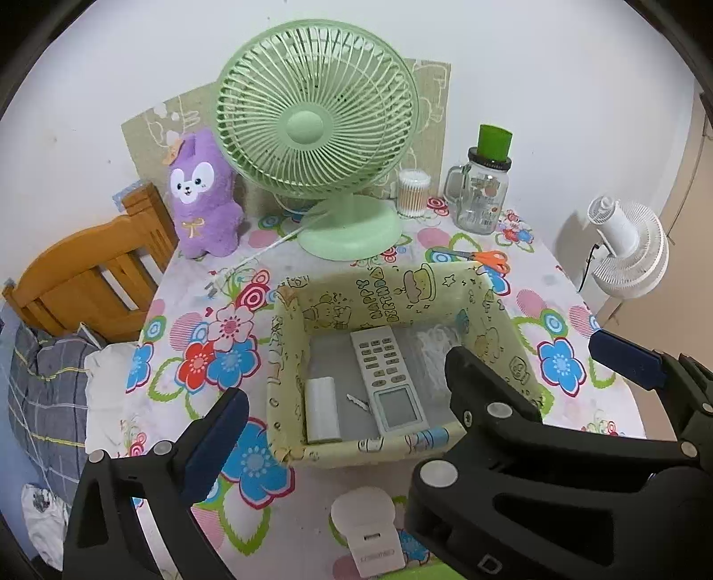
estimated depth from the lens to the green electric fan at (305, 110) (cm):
19.3
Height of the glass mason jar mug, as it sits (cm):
12.9
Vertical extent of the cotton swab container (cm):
7.2
